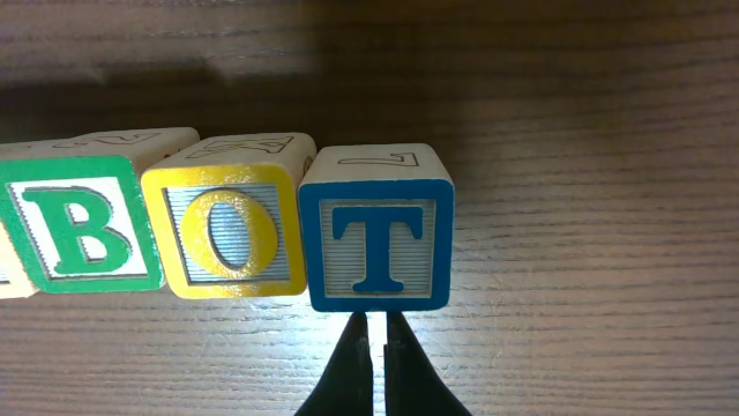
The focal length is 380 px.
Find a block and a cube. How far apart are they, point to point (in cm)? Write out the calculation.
Block: pixel (375, 197), depth: about 7.2 cm
Cube: pixel (73, 212), depth: about 7.5 cm
Difference across the image: about 6.1 cm
Depth difference = 7.5 - 7.2 = 0.3 cm
Straight-line distance = sqrt(difference across the image^2 + depth difference^2) = sqrt(6.1^2 + 0.3^2) = 6.1 cm
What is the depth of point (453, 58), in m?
0.09
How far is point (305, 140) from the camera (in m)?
0.09
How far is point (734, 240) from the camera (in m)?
0.11
